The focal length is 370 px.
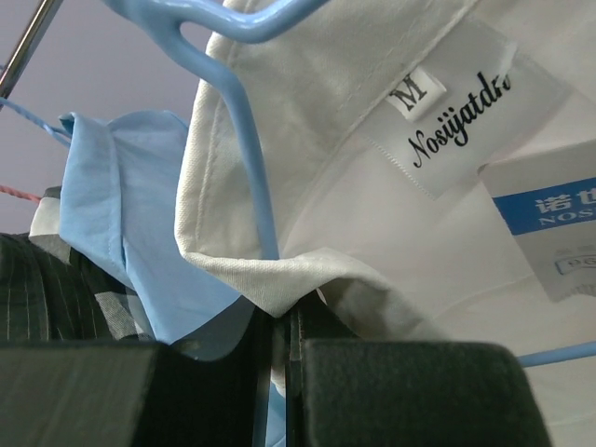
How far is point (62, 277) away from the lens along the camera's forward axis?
0.286 meters

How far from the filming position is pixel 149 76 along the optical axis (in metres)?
0.502

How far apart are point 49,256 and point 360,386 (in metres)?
0.326

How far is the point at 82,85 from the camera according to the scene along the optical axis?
0.498 metres

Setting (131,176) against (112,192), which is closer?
(112,192)

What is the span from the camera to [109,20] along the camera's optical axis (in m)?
0.446

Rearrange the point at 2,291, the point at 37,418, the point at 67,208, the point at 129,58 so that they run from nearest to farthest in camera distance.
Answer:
the point at 37,418, the point at 67,208, the point at 2,291, the point at 129,58

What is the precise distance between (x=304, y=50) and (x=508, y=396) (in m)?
0.061

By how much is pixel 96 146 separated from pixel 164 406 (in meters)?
0.274

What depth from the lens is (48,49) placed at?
46.0 centimetres

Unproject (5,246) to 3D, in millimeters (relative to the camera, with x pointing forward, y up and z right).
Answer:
(303, -15, -249)

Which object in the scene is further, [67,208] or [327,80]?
[67,208]

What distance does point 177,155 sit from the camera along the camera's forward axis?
0.343 m

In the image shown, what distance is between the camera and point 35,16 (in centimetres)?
23.5

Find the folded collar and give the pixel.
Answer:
(321, 264)

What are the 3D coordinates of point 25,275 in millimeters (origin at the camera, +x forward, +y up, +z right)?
(279, -36, -213)

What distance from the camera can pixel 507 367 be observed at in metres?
0.033

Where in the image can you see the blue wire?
[247, 122]

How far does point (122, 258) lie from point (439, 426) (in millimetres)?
228
